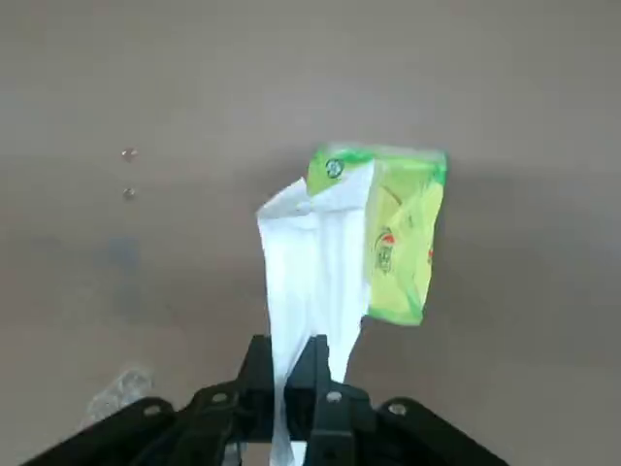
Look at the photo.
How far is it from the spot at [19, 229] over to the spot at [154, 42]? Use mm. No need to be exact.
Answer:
~235 millimeters
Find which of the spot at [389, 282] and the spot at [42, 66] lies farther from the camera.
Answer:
The farther one is the spot at [42, 66].
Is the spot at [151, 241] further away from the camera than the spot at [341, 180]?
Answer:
Yep
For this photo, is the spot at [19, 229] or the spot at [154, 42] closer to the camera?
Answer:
Closer: the spot at [154, 42]
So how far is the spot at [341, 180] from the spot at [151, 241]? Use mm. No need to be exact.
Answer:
~205 millimeters
